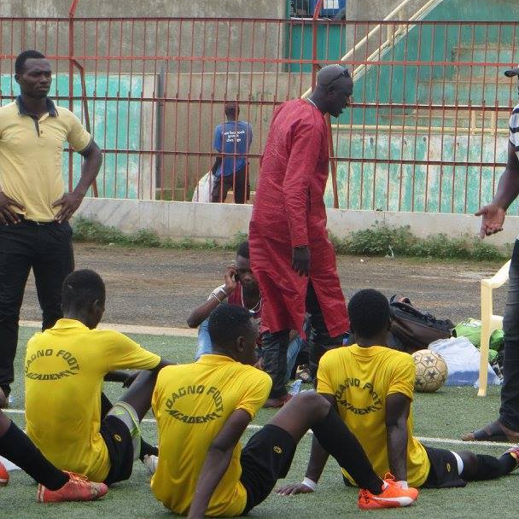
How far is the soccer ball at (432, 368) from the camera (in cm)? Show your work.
Edge pixels: (429, 349), (429, 393)
True size ≈ 25.1 cm
Size in pixels = 393 - 349 = 44 px
Focal length ≈ 2400 px
Distance from the camera = focal length * true size / size in pixels = 2400 * 25.1 / 44 = 1369.1 cm
